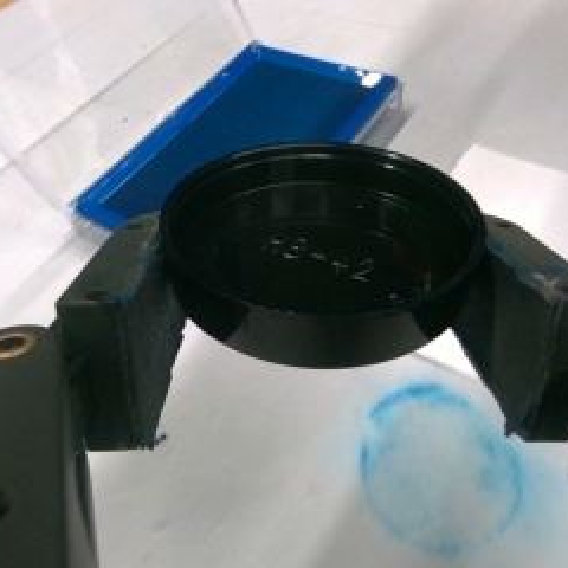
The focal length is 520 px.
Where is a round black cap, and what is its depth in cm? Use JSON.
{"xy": [323, 254], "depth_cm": 9.3}
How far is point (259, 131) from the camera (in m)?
0.23
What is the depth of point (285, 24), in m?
0.31
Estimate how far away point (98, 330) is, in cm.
6.7
